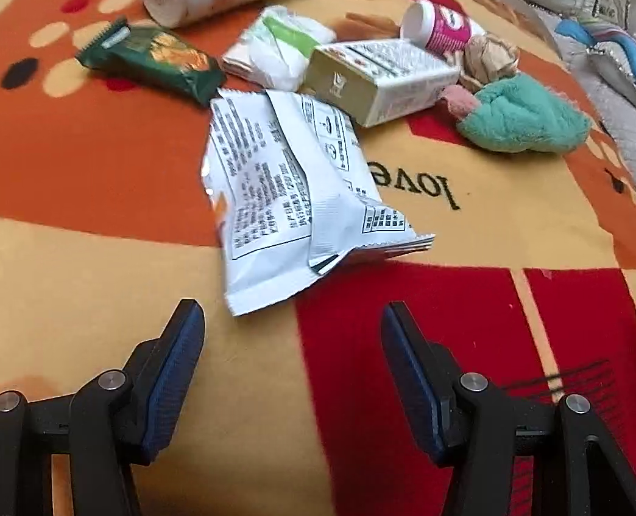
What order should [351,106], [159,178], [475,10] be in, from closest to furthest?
[159,178], [351,106], [475,10]

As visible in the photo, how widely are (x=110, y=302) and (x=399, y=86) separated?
17.8 cm

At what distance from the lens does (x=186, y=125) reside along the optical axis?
180 millimetres

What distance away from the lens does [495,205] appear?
216 mm

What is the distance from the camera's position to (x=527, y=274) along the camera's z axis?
0.198 m

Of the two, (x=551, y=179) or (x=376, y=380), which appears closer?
(x=376, y=380)

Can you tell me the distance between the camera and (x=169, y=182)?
0.162 m

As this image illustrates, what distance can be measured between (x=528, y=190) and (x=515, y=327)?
0.362ft

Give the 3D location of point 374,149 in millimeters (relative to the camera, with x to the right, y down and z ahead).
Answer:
(33, -61, 208)

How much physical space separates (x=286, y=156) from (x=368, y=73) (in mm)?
74

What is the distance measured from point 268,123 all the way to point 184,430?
0.135 meters

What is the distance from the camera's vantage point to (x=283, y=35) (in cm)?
20.6

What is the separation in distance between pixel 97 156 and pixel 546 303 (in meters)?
0.259

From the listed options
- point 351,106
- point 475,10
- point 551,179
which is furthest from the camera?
point 475,10

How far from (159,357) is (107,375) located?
0.015 meters

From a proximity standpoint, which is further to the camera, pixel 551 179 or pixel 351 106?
pixel 551 179

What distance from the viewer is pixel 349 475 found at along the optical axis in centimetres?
12.7

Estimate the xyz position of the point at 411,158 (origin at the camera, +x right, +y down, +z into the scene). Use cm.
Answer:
(5.6, -5.8, 21.3)

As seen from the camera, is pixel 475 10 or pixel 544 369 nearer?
pixel 544 369

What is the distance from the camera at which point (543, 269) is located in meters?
0.204

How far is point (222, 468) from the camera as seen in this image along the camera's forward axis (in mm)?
117

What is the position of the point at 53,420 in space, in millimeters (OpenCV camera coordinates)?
(-60, 40, 66)

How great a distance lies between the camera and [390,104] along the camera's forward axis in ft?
0.636
